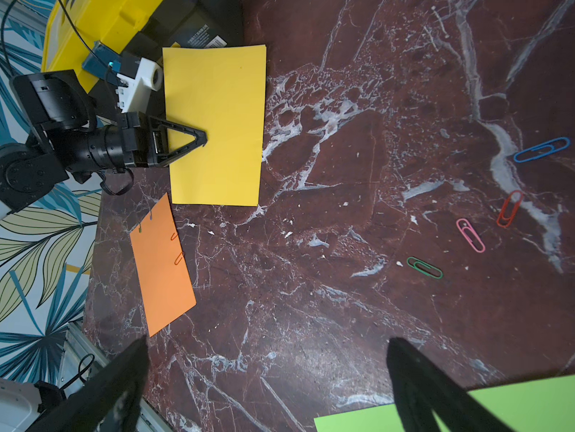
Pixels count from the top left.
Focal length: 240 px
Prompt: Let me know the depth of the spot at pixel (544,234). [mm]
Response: roughly 194 millimeters

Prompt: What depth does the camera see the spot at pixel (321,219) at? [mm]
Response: roughly 284 millimeters

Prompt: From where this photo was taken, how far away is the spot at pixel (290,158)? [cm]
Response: roughly 31.4 centimeters

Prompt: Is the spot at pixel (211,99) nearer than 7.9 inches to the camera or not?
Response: no

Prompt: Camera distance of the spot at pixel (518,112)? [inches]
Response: roughly 8.2 inches

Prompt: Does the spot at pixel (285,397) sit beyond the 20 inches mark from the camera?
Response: no

